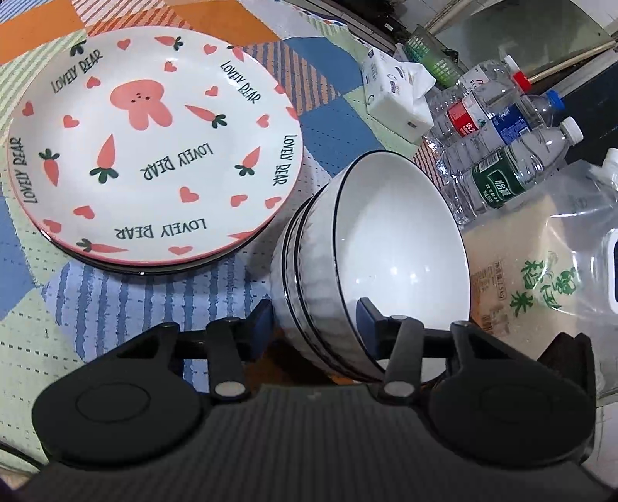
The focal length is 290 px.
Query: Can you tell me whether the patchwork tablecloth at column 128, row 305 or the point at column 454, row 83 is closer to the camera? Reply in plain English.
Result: The nearer one is the patchwork tablecloth at column 128, row 305.
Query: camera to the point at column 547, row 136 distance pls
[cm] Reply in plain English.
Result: Looks like 24.4 cm.
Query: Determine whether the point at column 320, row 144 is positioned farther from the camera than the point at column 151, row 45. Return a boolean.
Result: True
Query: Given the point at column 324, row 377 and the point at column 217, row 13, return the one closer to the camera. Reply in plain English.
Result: It looks like the point at column 324, row 377 is nearer.
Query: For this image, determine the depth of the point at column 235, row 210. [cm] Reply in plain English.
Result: Around 16.3 cm.
